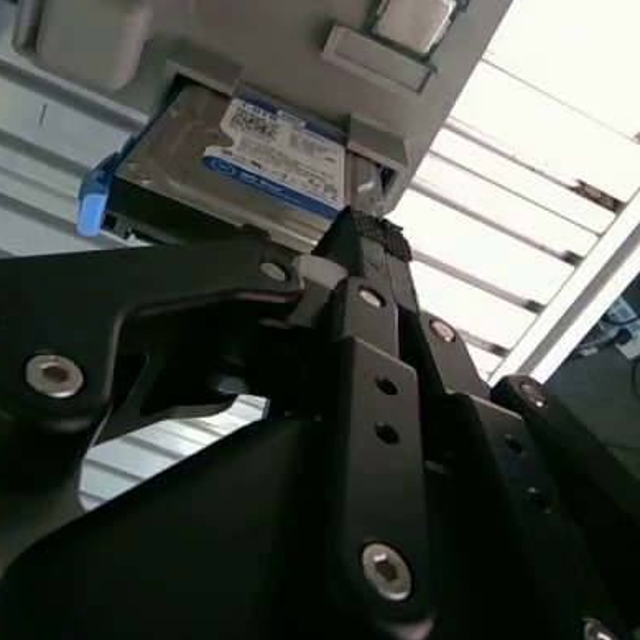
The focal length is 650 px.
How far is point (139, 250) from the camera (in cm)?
10.3
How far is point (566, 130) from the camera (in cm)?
35.7
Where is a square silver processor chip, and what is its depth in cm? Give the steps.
Pixel: (413, 17)
Opposite edges: (382, 0), (445, 31)
Apparent size = √((445 − 382)² + (31 − 0)²) = 70 px
Real size ≈ 3.4 cm
Distance = focal length × real size / apparent size = 650 × 3.4 / 70 = 31.6 cm
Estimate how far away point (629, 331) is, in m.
1.375
